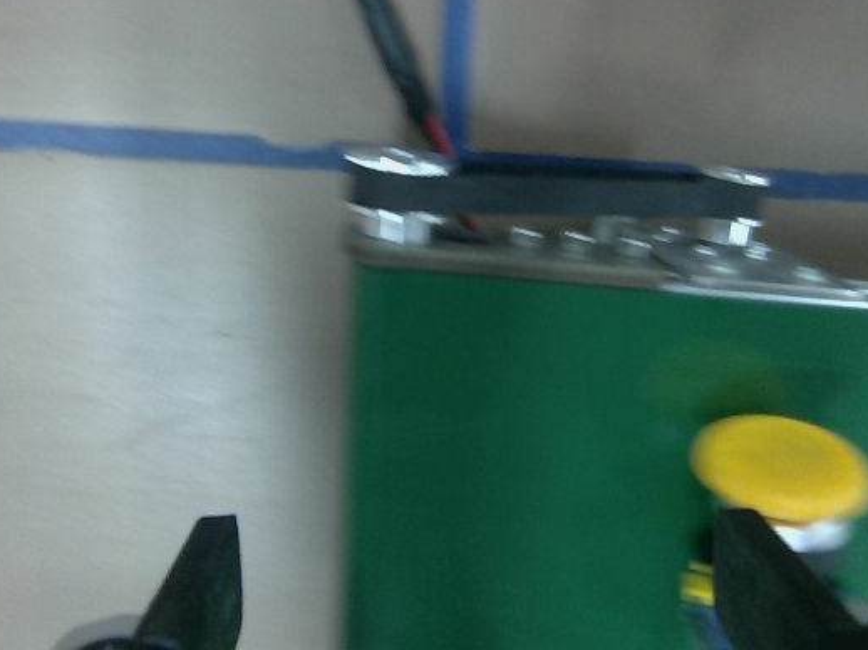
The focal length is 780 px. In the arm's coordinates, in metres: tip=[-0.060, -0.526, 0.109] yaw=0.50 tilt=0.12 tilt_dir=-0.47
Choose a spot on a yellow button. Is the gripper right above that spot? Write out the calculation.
Yellow button: at (780, 466)
Where the gripper would land: (438, 400)
Gap right in the picture ~ 0.089 m
Gap up in the picture ~ -0.011 m
Picture right, in the arm's axes = (cos(yaw), sin(yaw)) = (cos(0.50), sin(0.50)) = (0.878, 0.479)
Picture up, in the arm's axes = (-sin(yaw), cos(yaw)) = (-0.479, 0.878)
Move = gap right * picture right + gap up * picture up = 0.089 * (0.878, 0.479) + (-0.011) * (-0.479, 0.878) = (0.083, 0.033) m
Goal = tip + move = (-0.060, -0.526) + (0.083, 0.033) = (0.023, -0.493) m
Length of the move = sqrt(0.083**2 + 0.033**2) = 0.089 m
Lined up (within 0.02 m)? 0.089 >= 0.02, so no
